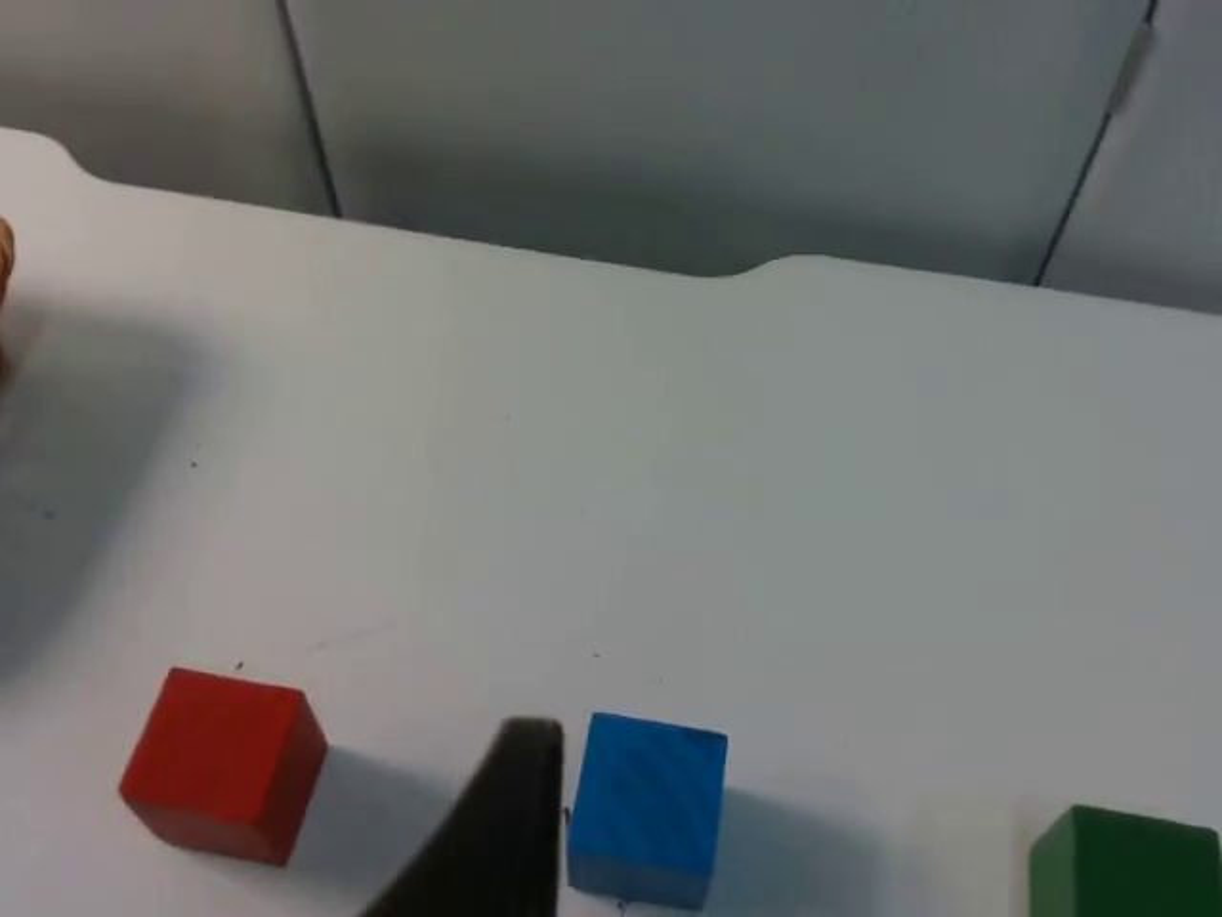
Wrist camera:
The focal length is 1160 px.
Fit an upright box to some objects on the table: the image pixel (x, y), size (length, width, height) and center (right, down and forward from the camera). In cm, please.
red cube: [220, 765], [5.2, 5.1, 5.1], [-13.6, 11.5, 42.0] cm

